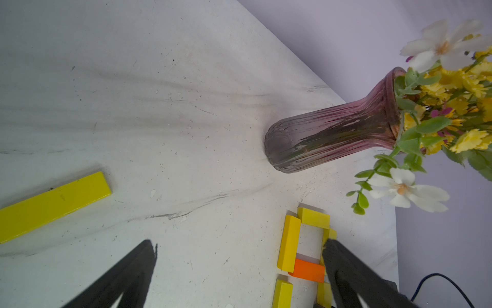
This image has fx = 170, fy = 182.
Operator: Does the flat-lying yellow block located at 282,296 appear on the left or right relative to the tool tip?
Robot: right
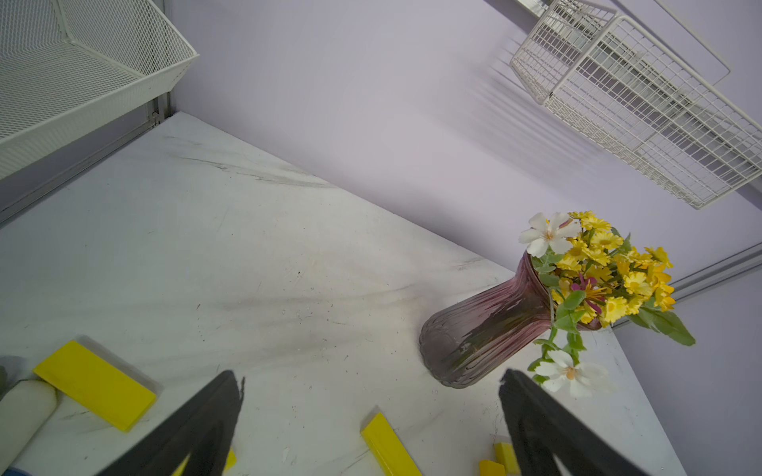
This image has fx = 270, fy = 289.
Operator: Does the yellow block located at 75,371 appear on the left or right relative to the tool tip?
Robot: left
